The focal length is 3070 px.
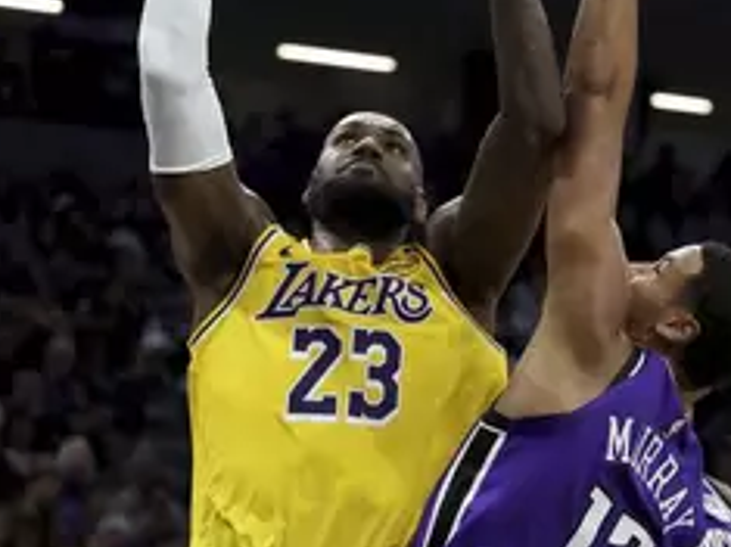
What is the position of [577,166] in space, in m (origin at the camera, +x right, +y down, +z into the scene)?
(0.36, -0.18, 5.23)

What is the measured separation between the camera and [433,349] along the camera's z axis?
213 inches

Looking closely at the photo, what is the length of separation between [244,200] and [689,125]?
59.9 feet

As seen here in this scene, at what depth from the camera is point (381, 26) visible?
21.6 meters

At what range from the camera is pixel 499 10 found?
206 inches

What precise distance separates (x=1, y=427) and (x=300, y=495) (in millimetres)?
10167

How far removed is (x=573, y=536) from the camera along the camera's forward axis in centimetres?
522

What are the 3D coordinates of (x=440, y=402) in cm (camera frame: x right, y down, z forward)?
(13, 23, 540)

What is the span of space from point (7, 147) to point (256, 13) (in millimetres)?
2277

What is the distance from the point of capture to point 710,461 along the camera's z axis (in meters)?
17.1

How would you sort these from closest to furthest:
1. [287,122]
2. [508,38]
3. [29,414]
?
[508,38]
[29,414]
[287,122]

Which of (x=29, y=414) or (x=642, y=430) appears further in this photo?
(x=29, y=414)

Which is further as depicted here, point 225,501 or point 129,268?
point 129,268

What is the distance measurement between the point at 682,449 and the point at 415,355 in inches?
20.5

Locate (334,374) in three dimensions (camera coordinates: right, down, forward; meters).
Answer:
(-0.05, 0.18, 5.38)

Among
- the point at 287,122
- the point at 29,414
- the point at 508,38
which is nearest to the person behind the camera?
the point at 508,38

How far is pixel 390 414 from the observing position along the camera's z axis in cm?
537

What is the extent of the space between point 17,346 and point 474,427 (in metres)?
11.0

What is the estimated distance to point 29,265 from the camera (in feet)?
56.6

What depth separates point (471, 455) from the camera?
5230mm

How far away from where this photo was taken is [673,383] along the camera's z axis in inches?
213

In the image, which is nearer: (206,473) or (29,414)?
(206,473)

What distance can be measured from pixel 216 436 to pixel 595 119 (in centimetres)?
88
